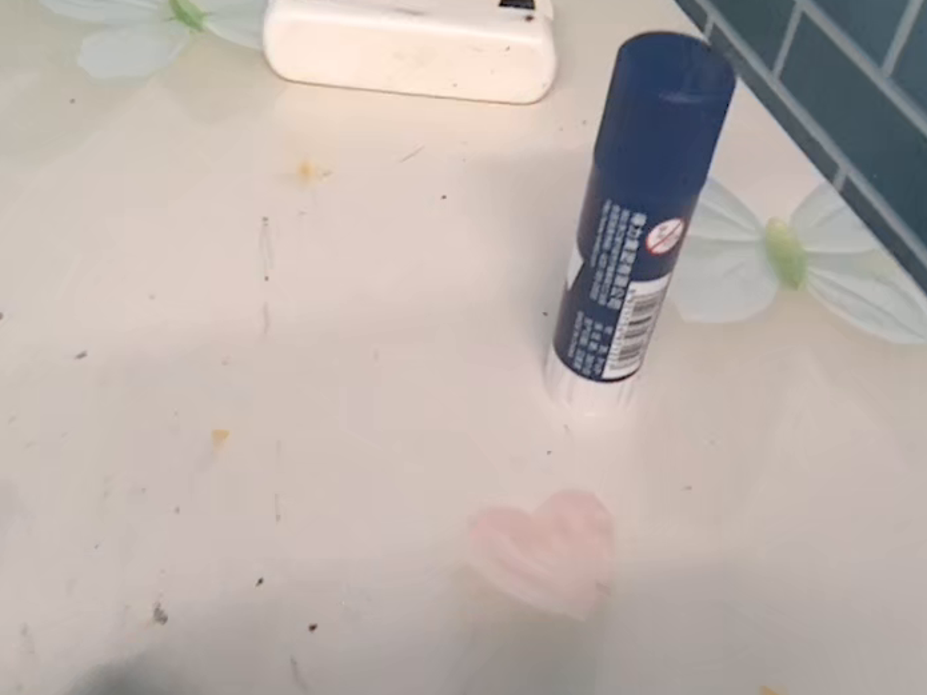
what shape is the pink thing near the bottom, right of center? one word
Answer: Heart
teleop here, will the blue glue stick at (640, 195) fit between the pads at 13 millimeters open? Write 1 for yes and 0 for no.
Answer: 0
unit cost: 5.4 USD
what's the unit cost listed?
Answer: 5.4 USD
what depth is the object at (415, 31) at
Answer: 320 millimeters
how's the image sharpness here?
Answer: A bit soft and blurry
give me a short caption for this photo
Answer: Upright tube on a marked-up tabletop
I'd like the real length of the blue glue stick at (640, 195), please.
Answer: 86 millimeters
